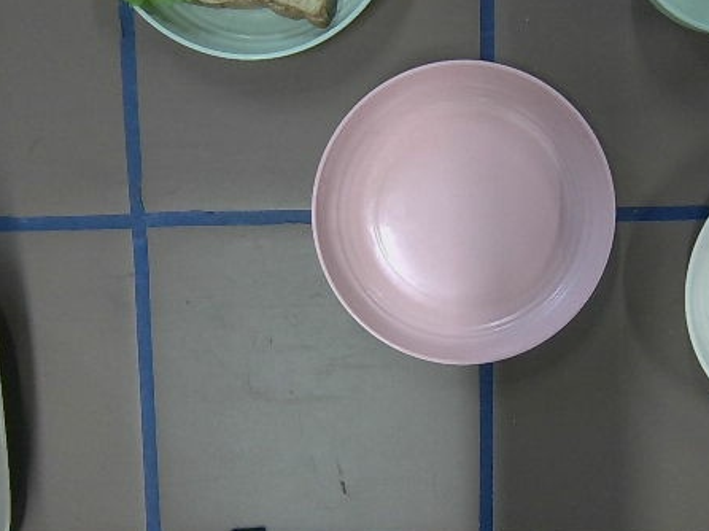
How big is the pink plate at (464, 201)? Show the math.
True span ≈ 20.5 cm
Opposite edges: (463, 61), (463, 363)
Span in pixels = 363 - 61 = 302 px
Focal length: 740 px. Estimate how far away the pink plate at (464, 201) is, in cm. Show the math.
Distance = focal length * true span / span in pixels = 740 * 20.5 / 302 = 50.2 cm
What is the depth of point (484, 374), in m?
0.525
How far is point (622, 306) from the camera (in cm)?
51.8
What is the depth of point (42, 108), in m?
0.507
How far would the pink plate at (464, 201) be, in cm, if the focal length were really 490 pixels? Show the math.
Distance = focal length * true span / span in pixels = 490 * 20.5 / 302 = 33.3 cm
